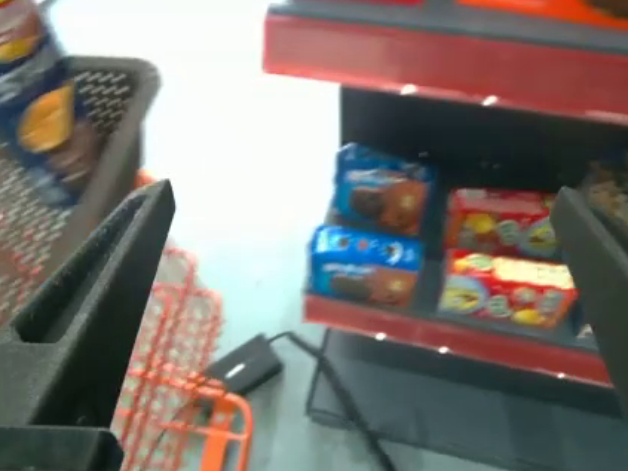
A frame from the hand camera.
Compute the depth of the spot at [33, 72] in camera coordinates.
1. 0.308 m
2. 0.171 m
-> 1.
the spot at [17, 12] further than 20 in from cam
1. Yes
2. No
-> 2.
